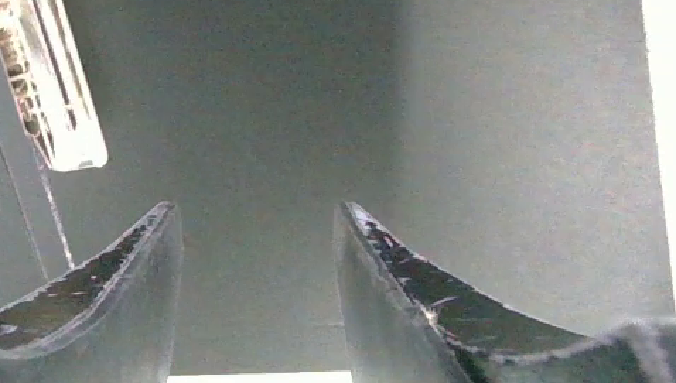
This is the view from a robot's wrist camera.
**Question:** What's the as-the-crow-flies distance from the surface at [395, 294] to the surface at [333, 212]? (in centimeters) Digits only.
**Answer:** 14.7

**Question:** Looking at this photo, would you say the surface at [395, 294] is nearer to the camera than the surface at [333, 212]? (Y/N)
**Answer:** Y

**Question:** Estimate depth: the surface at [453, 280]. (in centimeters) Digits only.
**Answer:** 9.7

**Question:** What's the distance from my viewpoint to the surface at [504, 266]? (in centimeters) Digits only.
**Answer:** 23.3

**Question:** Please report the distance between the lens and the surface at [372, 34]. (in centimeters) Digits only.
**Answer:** 21.2

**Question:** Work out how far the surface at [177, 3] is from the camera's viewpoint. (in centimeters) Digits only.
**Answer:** 21.9

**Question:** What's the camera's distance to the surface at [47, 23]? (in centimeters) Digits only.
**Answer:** 23.0

